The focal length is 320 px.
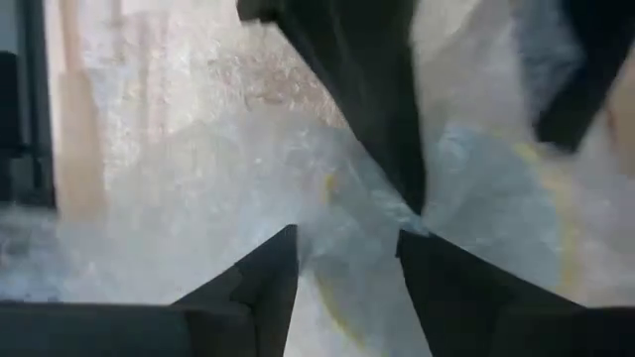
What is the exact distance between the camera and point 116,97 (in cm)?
23.0

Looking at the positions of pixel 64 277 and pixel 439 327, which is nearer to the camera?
pixel 439 327

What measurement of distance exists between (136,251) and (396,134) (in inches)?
7.92

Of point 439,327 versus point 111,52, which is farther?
point 111,52

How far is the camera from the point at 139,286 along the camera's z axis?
0.718 ft

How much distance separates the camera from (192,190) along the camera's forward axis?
223 millimetres

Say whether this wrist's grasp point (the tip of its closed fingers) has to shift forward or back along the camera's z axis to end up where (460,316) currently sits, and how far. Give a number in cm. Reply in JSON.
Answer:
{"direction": "back", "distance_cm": 4.0}

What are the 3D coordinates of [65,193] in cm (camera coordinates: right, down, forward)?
(-17.8, 1.0, 22.4)

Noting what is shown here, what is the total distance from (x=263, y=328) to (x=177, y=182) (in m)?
0.186

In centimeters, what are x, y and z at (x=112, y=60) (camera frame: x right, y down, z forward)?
(-15.0, -8.6, 23.2)

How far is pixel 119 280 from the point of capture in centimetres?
21.9

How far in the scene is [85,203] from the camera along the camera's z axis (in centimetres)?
22.3

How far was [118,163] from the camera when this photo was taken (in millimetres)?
226

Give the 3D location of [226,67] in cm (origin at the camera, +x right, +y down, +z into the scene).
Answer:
(-6.6, -8.0, 22.9)

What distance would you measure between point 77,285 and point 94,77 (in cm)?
14.7

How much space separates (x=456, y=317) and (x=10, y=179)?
0.276 m

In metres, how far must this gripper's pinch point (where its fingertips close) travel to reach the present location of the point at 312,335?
0.127

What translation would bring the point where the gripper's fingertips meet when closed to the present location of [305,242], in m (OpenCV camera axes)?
(-0.019, 0.019, 0.085)

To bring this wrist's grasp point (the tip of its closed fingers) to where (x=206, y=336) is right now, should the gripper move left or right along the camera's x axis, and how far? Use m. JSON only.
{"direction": "left", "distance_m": 0.024}

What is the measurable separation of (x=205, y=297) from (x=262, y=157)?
16.2cm

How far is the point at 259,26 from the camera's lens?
23.0 cm

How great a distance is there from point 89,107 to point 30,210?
82 mm

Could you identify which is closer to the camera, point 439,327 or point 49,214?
point 439,327

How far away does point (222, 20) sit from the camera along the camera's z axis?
0.760ft

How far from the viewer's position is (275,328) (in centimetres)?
7.2
